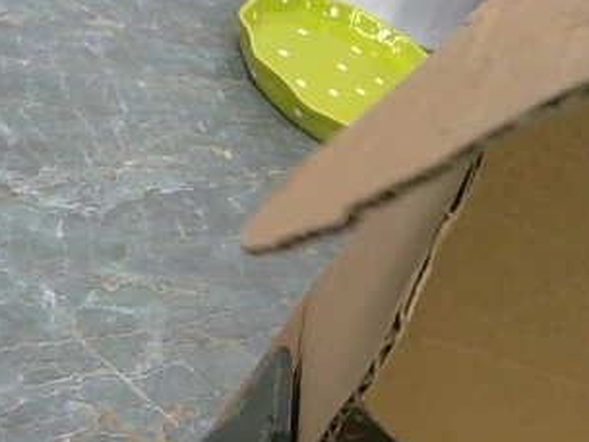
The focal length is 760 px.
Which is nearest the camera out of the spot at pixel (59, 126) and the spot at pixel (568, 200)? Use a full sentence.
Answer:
Comparing how far the spot at pixel (59, 126) and the spot at pixel (568, 200) are from the camera, the nearer is the spot at pixel (568, 200).
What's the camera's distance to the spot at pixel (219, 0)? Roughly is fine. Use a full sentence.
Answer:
The spot at pixel (219, 0) lies at roughly 59 cm from the camera.
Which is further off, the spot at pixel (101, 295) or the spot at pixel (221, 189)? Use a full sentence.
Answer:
Comparing the spot at pixel (221, 189) and the spot at pixel (101, 295), the more distant object is the spot at pixel (221, 189).
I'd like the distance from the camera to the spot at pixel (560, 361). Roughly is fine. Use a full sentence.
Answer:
Measured from the camera, the spot at pixel (560, 361) is 17 cm away.
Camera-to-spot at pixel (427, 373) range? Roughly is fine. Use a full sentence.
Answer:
Along the camera's viewing axis, the spot at pixel (427, 373) is 17 cm out.
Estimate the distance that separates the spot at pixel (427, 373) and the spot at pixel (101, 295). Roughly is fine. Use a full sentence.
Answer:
The spot at pixel (427, 373) and the spot at pixel (101, 295) are 21 cm apart.
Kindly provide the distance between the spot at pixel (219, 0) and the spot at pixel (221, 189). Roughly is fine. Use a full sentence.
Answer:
The segment joining the spot at pixel (219, 0) and the spot at pixel (221, 189) has a length of 22 cm.
